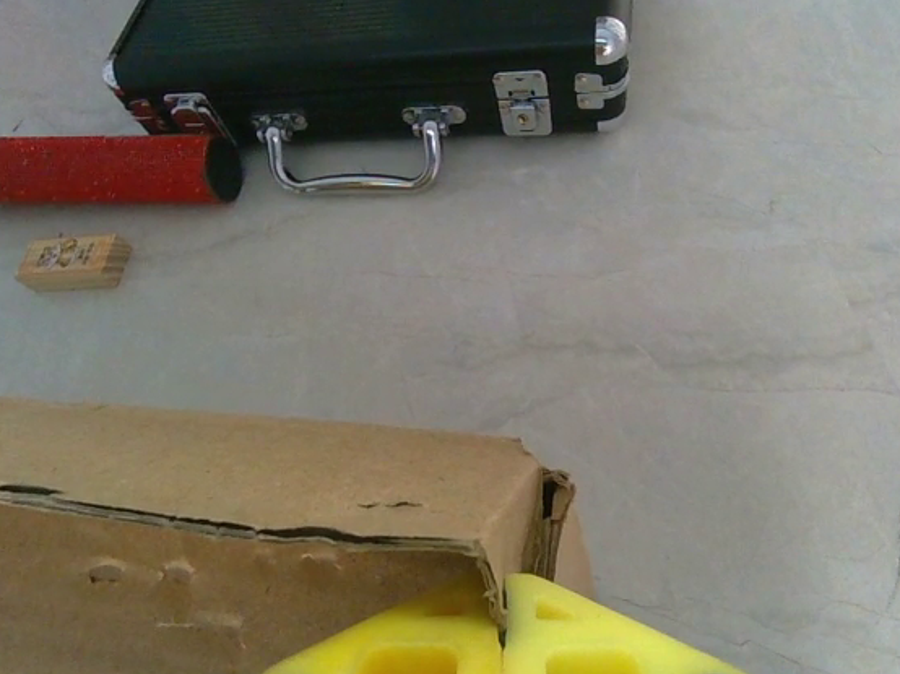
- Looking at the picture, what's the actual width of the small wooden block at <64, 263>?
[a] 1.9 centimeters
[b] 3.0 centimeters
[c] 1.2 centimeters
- [b]
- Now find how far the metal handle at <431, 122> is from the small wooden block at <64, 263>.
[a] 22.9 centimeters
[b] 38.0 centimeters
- [a]
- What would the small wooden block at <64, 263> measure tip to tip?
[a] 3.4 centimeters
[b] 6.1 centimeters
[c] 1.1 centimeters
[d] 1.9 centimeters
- [b]
